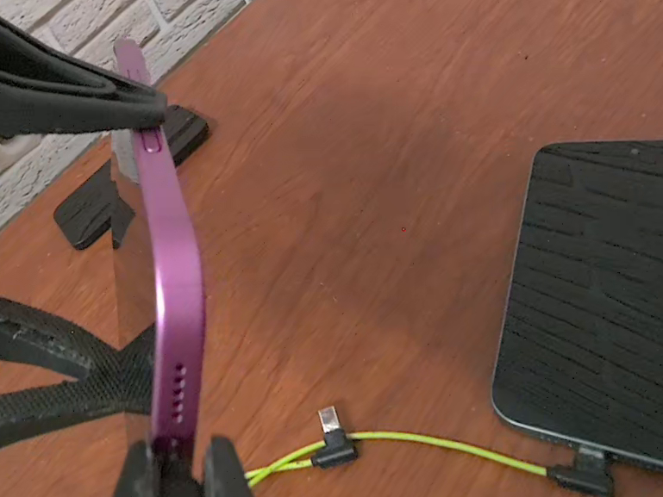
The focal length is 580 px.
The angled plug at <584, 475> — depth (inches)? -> 9.6 inches
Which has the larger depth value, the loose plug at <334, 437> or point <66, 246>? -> point <66, 246>
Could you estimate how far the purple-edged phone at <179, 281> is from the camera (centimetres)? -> 8.8 centimetres
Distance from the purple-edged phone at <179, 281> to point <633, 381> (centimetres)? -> 21.4 centimetres
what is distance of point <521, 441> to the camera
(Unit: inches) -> 10.2 inches
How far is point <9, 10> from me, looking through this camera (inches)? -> 19.0 inches
